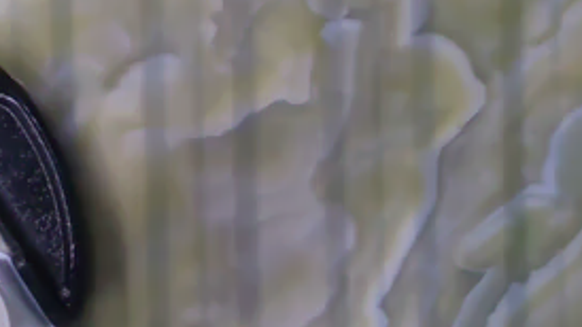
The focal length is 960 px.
Q: What distance separates the spot at (x=145, y=79) from the spot at (x=298, y=192)?
A. 158 mm B. 45 mm C. 84 mm
A: C.
Q: What distance separates the spot at (x=453, y=311) from the camera?
A. 426 mm B. 212 mm
A: A.
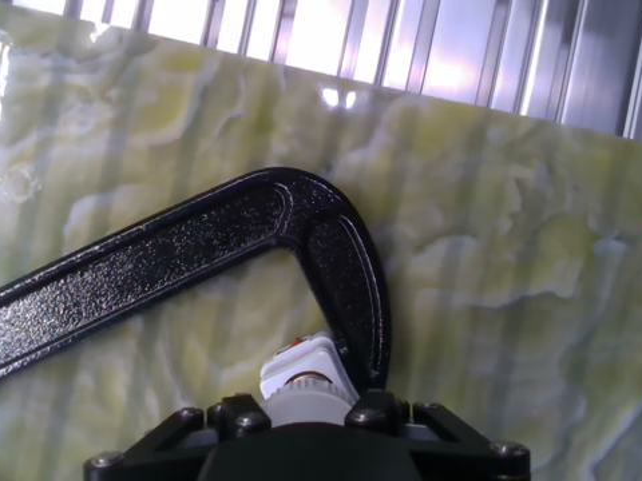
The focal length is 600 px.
Q: What distance separates the spot at (x=420, y=392) from the spot at (x=587, y=319)?
A. 63 mm B. 101 mm
A: B.
Q: What distance separates the spot at (x=8, y=453) from the camera?
A. 1331 mm B. 172 mm C. 673 mm D. 340 mm
A: D.
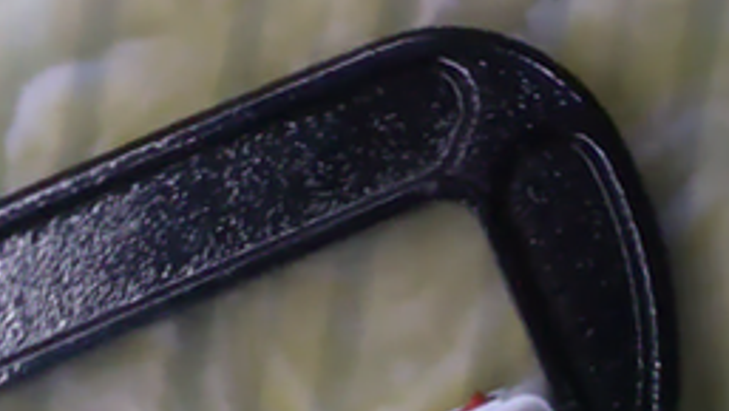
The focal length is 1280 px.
Q: What distance separates the spot at (x=355, y=177) from the spot at (x=682, y=231)?
A. 85 mm B. 290 mm C. 157 mm D. 534 mm
A: A.
Q: What distance separates the spot at (x=9, y=55) from the camera?
A. 356 mm B. 178 mm C. 90 mm D. 45 mm
A: A.
